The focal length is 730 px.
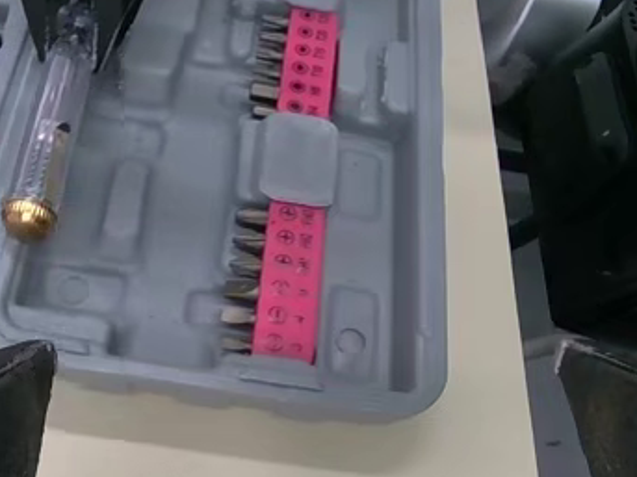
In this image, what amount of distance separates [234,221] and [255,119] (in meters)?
0.035

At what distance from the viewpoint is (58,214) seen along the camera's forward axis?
0.192 m

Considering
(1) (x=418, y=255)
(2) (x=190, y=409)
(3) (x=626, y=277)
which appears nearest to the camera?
(2) (x=190, y=409)

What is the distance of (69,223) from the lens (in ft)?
0.631

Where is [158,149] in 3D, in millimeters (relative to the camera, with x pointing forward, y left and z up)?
(213, 47, 26)

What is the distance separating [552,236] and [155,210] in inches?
8.32

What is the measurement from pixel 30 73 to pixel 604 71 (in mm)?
233

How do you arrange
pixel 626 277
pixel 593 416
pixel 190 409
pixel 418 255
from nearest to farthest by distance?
pixel 593 416 < pixel 190 409 < pixel 418 255 < pixel 626 277

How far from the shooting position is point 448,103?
26.0 centimetres

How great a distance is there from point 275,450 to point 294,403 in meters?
0.019

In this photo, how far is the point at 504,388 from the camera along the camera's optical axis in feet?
0.684

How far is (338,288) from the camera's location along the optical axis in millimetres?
207

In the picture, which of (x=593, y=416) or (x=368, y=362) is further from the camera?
(x=368, y=362)

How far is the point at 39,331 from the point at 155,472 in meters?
0.045

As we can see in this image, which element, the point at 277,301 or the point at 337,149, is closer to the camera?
the point at 277,301

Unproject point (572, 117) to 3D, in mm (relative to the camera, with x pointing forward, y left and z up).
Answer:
(333, -110, 52)

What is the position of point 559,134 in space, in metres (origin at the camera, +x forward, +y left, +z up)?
(0.343, -0.108, 0.046)

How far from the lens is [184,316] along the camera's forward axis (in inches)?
7.45

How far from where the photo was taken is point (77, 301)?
18.4 cm

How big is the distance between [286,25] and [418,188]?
0.238ft

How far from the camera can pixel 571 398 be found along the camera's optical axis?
0.329ft

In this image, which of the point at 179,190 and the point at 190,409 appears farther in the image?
the point at 179,190

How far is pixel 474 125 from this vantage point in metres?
0.257
